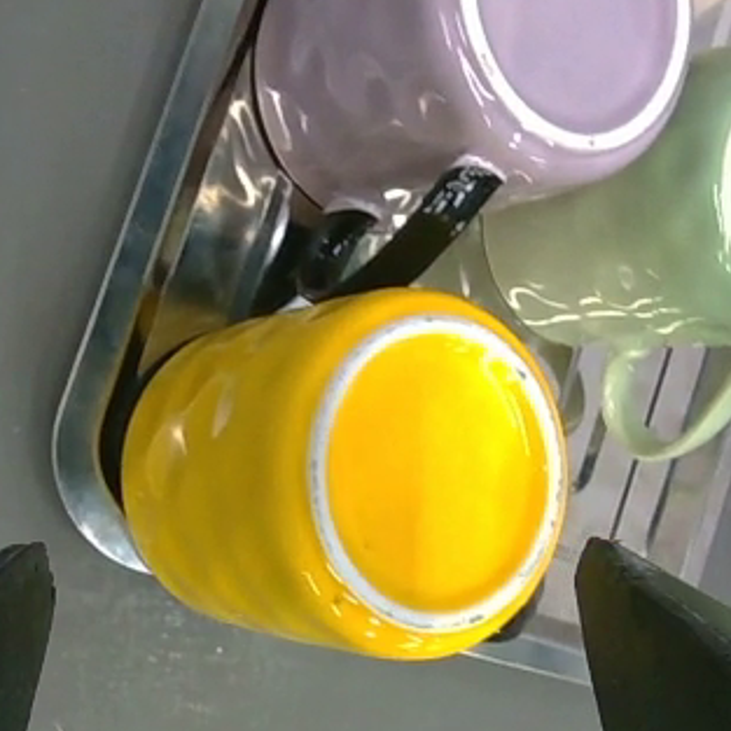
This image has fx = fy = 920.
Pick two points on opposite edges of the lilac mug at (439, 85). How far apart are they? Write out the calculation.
Real span ~ 11.2 cm
Endpoints: (258, 101), (684, 65)
Span in pixels = sqrt((684 - 258)**2 + (101 - 65)**2) = 428 px
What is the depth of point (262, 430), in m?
0.187
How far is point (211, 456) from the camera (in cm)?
20.2
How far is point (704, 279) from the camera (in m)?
0.243
